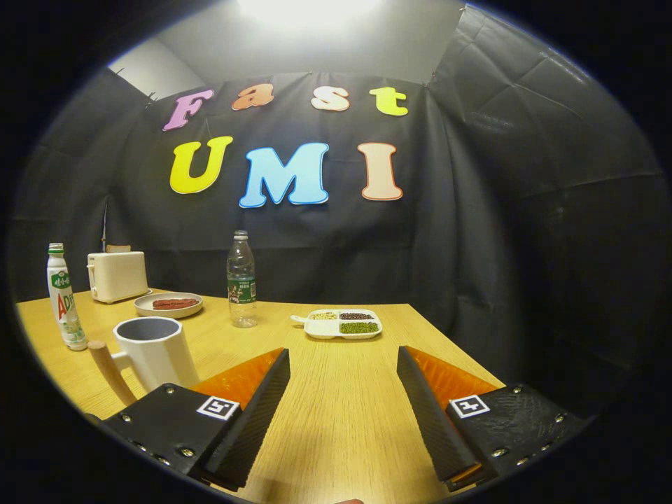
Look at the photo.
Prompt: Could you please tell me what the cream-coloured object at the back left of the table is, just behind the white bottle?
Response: A toaster

Prompt: What is the depth value of the green label at (241, 286), in millimeters? Use a full sentence.
Response: Along the camera's viewing axis, the green label at (241, 286) is 448 mm out.

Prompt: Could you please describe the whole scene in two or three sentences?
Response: A wooden table holds several kitchen items, including bottles, dishes of food and a mug, with most of them towards the left. Behind it hangs a black cloth with colourful letters spelling "Fast UMI". The two jaws of a gripper reach in from the bottom of the view.

Prompt: From the green label at (241, 286), how far is the spot at (243, 267), in millimeters? Use a full sentence.
Response: The segment joining the green label at (241, 286) and the spot at (243, 267) has a length of 46 mm.

Prompt: Does the camera see the spot at (180, 316) from a shorter distance than the spot at (275, 277)? Write 1 for yes and 0 for no.
Response: 1

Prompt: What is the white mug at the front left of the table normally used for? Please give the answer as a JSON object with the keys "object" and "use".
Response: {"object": "mug", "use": "holding drinks such as coffee or tea"}

